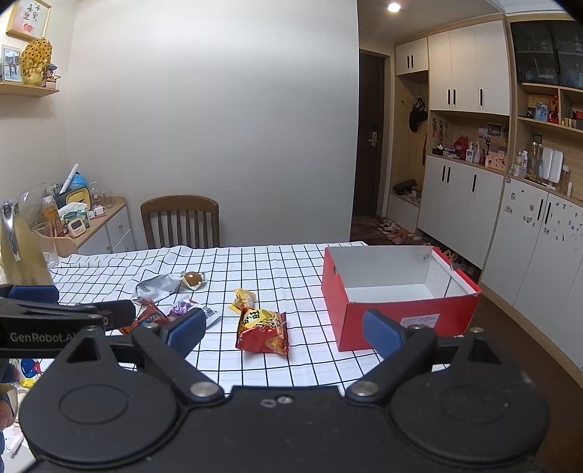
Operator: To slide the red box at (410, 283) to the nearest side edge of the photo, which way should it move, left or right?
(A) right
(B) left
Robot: (A) right
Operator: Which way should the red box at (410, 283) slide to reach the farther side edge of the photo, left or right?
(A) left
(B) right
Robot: (A) left
